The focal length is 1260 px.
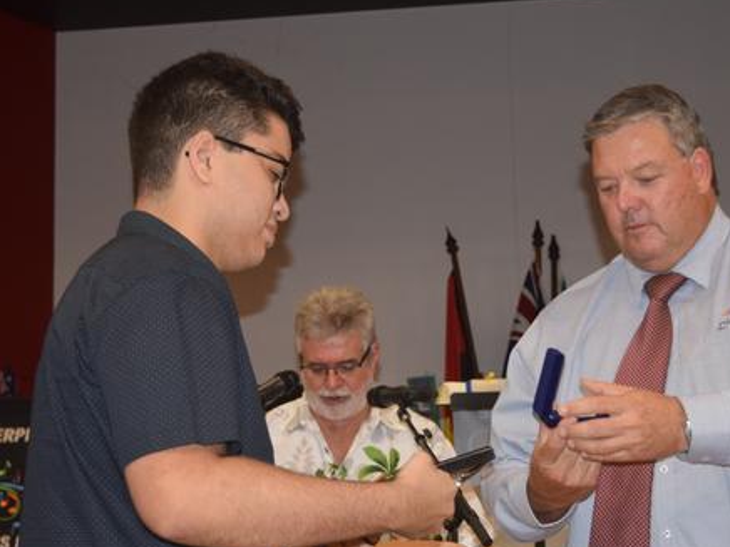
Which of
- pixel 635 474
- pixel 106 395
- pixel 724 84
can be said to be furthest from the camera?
pixel 724 84

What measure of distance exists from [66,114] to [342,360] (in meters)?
4.81

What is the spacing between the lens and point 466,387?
4.03 m

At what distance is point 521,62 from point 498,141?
555 mm

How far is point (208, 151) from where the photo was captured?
76.2 inches

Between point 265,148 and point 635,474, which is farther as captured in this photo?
point 635,474

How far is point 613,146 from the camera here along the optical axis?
2628mm

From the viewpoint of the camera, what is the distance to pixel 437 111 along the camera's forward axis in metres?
8.46

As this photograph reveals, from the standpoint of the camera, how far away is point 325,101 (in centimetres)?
860

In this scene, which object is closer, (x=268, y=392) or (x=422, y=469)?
(x=422, y=469)

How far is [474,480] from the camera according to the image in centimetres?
355

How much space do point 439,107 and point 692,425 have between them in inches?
254

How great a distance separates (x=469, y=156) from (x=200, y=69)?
255 inches

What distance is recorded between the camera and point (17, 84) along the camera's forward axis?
27.6ft

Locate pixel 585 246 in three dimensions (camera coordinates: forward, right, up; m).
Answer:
(8.08, 1.41, 0.17)

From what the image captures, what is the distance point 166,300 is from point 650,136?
4.17 feet

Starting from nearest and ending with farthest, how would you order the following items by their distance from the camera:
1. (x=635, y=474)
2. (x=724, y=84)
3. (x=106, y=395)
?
(x=106, y=395)
(x=635, y=474)
(x=724, y=84)

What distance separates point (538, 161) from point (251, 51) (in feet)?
6.93

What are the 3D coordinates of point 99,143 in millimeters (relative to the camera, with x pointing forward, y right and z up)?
(8834, -1841, 907)

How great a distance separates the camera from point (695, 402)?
2171mm

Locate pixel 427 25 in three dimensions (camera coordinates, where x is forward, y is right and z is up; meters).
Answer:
(8.55, 0.43, 1.68)

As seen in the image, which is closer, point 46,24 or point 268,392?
point 268,392

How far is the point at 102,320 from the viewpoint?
1.72 meters
